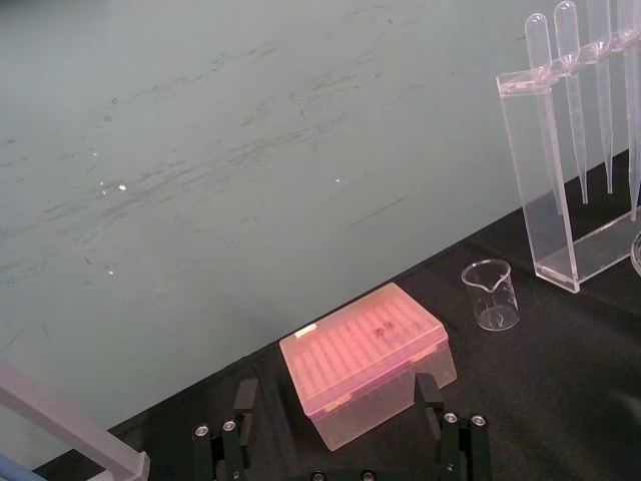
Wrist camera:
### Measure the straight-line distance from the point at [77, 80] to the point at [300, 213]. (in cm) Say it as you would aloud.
Thirty-seven centimetres

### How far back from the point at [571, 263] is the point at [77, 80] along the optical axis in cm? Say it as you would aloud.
Twenty centimetres

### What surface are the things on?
A black, cloth-like surface

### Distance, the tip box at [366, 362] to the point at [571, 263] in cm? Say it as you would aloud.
Nineteen centimetres

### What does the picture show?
It shows a gripper near a pink-lidded box, with a small beaker and a clear rack of slender tubes or pipettes nearby.

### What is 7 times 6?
7 times 6 is 42.

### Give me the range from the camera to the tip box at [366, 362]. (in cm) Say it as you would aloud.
Thirty centimetres

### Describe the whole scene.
A closed box with a pink lid sits between the dark jaws of a gripper, with a small clear beaker to its right. Further right, a clear rack holds several transparent pipettes or tubes. A scuffed, pale grey-green wall rises behind them.

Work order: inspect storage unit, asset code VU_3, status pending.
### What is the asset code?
VU_3

